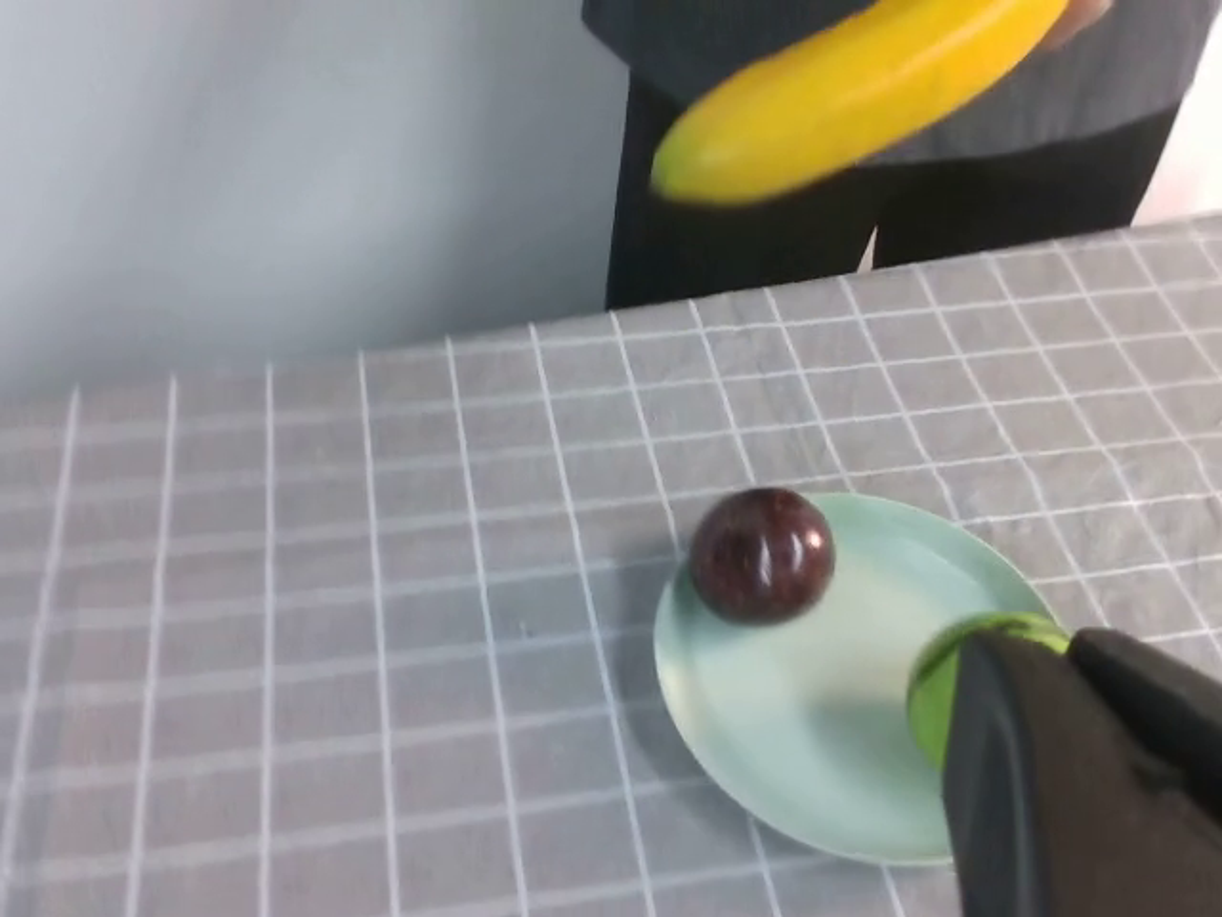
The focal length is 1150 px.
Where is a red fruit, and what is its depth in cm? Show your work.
Pixel: (762, 554)
Opposite edges: (689, 564), (833, 548)
Apparent size = sqrt((833 - 689)^2 + (564 - 548)^2) = 145 px
Actual size: about 6.5 cm
Depth = focal length * actual size / apparent size = 1150 * 6.5 / 145 = 51.6 cm
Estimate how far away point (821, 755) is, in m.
0.50
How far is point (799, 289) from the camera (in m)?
0.71
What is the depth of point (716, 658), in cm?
53.1
